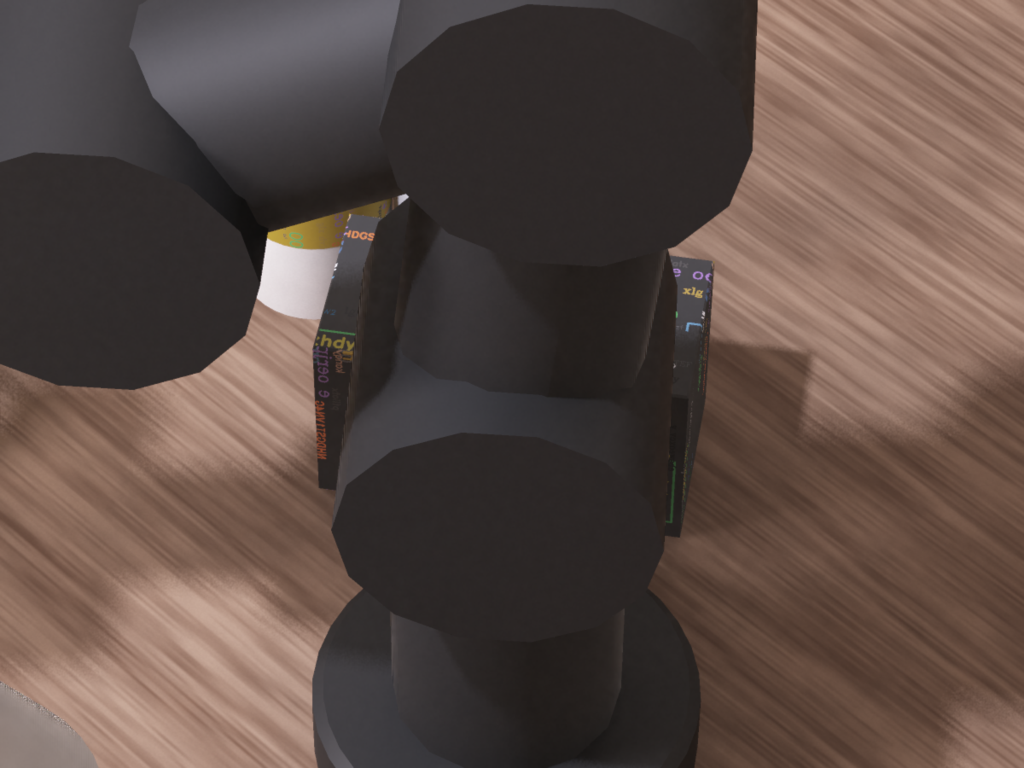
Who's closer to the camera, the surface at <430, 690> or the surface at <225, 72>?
the surface at <225, 72>
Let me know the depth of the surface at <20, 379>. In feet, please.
5.0 ft
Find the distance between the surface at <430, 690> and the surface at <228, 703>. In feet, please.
0.4 ft
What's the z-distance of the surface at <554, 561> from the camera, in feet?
4.1 ft
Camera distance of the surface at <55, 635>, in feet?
4.8 ft
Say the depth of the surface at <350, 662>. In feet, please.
4.6 ft
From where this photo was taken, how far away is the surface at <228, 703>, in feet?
4.7 ft
